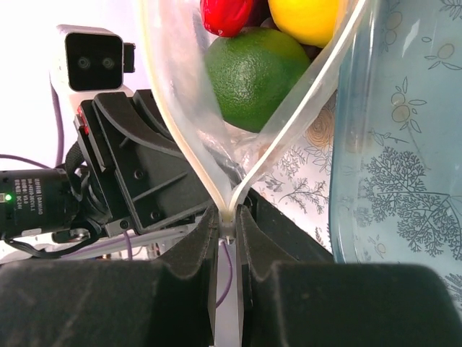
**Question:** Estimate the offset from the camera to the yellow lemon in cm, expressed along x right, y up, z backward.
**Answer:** (4.4, 9.1, -16.4)

